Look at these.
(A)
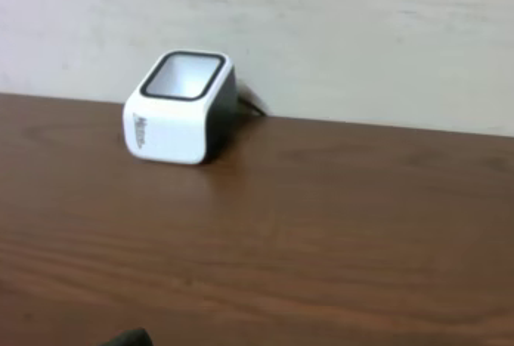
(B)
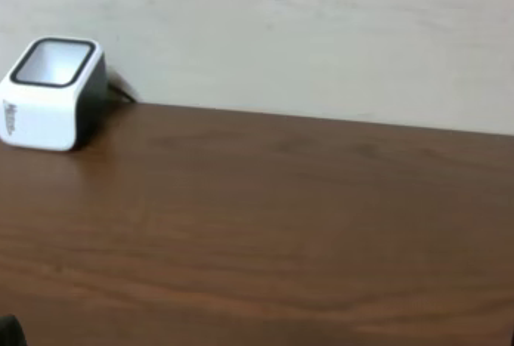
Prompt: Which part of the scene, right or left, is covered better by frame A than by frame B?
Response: Left

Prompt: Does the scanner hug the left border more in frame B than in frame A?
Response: Yes

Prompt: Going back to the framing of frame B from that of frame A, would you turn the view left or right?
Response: Right

